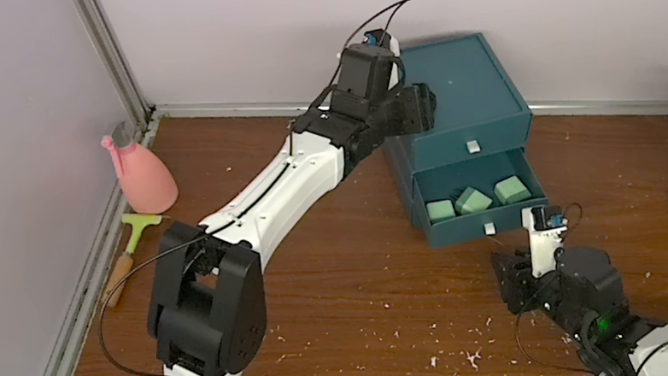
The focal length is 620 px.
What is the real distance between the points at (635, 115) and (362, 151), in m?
0.713
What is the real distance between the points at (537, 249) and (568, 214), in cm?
6.4
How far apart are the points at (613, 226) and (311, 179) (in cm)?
62.4
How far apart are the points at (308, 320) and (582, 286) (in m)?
0.445
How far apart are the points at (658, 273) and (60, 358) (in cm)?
95.7
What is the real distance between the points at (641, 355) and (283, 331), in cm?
52.8
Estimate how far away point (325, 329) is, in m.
0.944
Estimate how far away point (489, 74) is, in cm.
98.6
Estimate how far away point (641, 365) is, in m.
0.616
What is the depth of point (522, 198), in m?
0.964
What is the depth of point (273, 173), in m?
0.625
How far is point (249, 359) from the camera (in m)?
0.582
